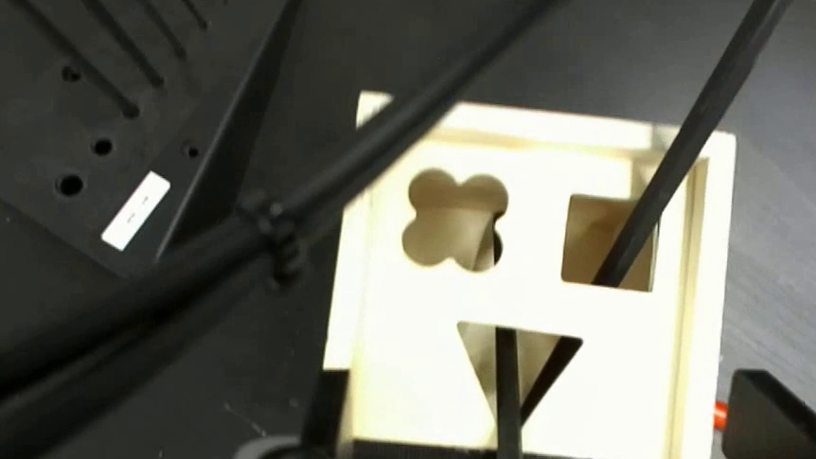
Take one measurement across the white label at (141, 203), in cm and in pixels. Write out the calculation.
Physical size ≈ 4.3 cm
Edges: (110, 244), (162, 177)
Apparent size = √((162 − 110)² + (244 − 177)²) = 85 px
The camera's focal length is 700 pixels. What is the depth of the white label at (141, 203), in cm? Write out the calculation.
Depth = focal length × physical size / apparent size = 700 × 4.3 / 85 = 35.4 cm
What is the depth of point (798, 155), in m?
0.39
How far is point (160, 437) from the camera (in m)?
0.39
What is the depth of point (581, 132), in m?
0.25
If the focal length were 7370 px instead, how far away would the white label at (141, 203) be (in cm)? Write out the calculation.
Depth = focal length × physical size / apparent size = 7370 × 4.3 / 85 = 372.8 cm
